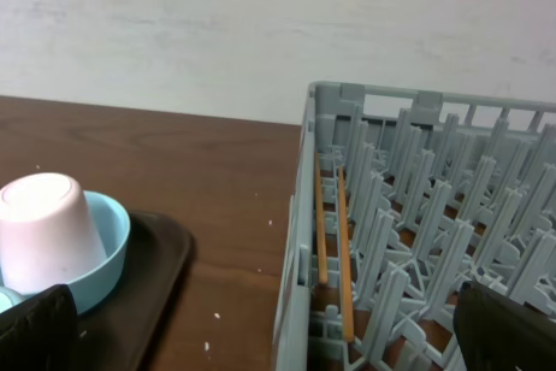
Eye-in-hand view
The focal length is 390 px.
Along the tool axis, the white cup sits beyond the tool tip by 13.9 cm.
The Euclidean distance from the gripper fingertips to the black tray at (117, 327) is 22.1 cm.
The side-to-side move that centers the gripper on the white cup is 13.6 cm left.
